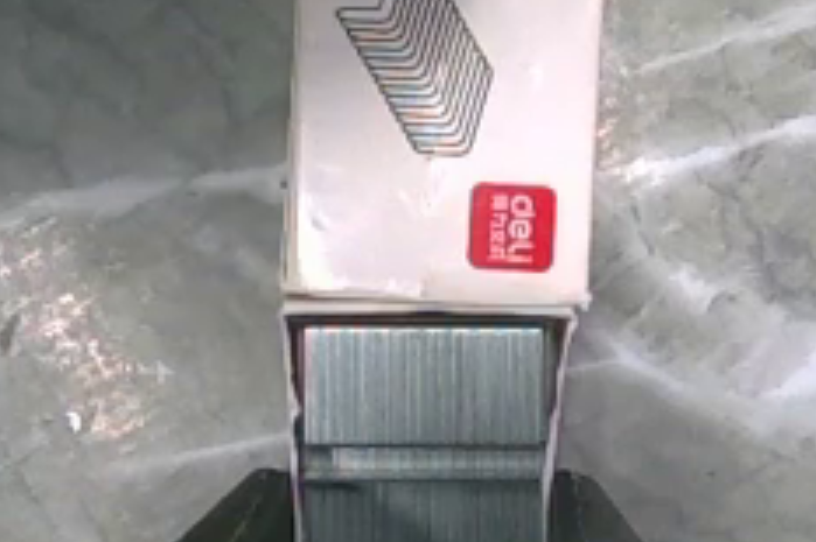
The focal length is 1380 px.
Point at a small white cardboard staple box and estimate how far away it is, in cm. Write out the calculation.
Location: (450, 36)
Endpoints: (296, 71), (597, 84)
Size in pixels = √((597 − 296)² + (84 − 71)²) = 301 px
Real size ≈ 3.0 cm
Distance = focal length × real size ÷ size in pixels = 1380 × 3.0 ÷ 301 = 13.8 cm
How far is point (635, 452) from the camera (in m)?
0.153
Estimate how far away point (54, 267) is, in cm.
15.3
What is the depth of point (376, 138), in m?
0.135
